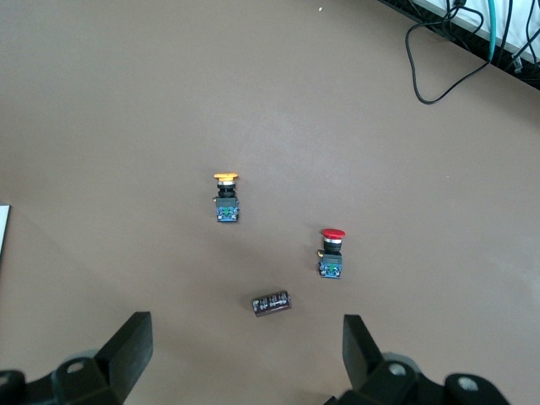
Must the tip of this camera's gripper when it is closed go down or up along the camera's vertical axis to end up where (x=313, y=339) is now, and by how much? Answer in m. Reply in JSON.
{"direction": "down", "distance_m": 0.179}

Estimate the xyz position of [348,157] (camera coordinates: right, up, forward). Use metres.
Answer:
(0.128, 0.079, 0.552)

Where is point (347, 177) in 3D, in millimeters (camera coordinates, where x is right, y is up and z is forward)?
(127, 44, 555)

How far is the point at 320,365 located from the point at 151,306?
0.315m

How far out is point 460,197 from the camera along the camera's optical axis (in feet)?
1.811

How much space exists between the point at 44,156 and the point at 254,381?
21.29 inches

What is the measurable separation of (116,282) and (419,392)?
57.7 centimetres

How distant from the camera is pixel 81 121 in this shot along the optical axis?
55.8cm

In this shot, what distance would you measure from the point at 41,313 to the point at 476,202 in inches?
30.92

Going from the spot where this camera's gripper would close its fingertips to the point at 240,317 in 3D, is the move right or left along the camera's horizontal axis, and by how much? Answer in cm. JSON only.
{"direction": "left", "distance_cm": 4.4}

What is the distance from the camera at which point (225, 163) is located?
1.828ft

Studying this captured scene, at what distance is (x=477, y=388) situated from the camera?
93mm

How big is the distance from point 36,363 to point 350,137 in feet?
2.244

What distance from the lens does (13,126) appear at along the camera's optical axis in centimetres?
56.1

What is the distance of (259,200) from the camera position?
0.560 meters

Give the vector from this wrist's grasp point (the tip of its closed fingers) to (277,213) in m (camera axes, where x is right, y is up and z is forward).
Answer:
(0.019, 0.043, 0.397)

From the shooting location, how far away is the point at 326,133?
55.1 cm

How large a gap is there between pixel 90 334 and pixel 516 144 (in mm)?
809

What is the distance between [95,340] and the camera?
57.8cm

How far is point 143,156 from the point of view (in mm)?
559

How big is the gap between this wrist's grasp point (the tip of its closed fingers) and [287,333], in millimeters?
442

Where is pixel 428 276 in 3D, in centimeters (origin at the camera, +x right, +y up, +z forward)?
(27.0, -12.5, 56.1)
